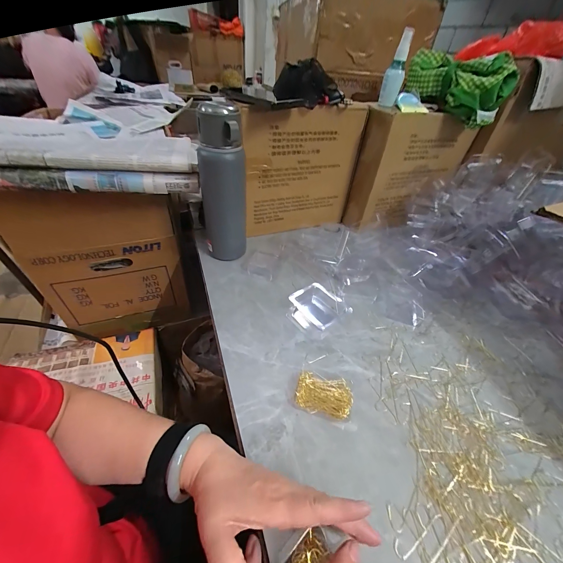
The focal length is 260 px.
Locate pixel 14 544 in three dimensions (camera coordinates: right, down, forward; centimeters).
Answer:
(-16.2, 16.0, 15.6)

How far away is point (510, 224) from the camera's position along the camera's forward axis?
1.703ft

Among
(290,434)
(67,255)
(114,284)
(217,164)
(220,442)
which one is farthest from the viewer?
(114,284)

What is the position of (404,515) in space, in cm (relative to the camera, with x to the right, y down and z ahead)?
(12.6, 23.9, 26.2)

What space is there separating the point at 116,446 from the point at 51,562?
10.6 centimetres

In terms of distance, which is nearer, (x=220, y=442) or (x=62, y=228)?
(x=220, y=442)

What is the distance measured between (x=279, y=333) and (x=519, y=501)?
1.109 feet

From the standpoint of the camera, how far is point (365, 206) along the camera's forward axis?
647mm

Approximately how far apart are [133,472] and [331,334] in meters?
0.31

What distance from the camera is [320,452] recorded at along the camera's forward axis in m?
0.30

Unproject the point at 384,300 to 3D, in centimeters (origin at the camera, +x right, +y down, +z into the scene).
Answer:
(19.9, 3.7, 49.7)

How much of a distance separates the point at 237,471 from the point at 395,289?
0.41 m

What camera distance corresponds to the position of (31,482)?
0.17 meters

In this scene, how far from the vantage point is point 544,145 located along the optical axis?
0.64 metres

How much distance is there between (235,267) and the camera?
54.5cm

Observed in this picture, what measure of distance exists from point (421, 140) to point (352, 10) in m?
0.34

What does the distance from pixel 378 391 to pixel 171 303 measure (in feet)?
2.07

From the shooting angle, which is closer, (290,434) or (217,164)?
(290,434)

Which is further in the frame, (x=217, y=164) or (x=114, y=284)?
(x=114, y=284)

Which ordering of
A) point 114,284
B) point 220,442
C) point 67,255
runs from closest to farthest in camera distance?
1. point 220,442
2. point 67,255
3. point 114,284

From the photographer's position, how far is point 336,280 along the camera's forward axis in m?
0.52

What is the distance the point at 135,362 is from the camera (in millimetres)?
655

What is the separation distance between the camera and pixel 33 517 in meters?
0.17
